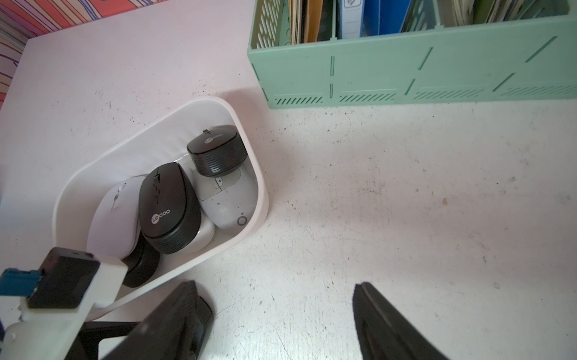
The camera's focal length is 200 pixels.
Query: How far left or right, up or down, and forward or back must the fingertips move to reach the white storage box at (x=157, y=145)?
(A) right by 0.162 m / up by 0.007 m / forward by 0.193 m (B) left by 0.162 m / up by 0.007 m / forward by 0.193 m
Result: B
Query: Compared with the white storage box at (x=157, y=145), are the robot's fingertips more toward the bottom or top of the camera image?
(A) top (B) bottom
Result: B
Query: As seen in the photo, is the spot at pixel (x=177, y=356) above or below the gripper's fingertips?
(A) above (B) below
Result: B
